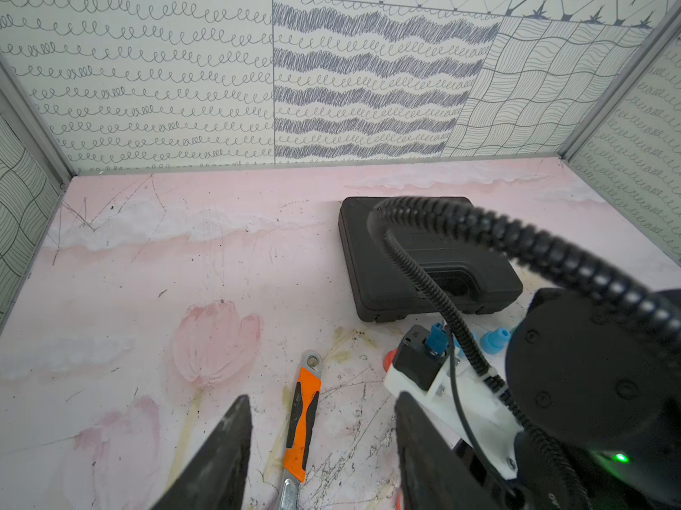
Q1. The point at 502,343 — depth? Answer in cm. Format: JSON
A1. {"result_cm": 39.7}

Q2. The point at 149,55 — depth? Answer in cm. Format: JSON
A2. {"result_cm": 41.6}

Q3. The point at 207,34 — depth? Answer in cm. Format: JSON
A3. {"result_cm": 41.8}

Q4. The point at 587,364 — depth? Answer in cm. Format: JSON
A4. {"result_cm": 11.8}

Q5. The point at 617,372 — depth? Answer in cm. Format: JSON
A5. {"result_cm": 10.9}

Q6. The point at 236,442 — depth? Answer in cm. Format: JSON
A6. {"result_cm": 7.9}

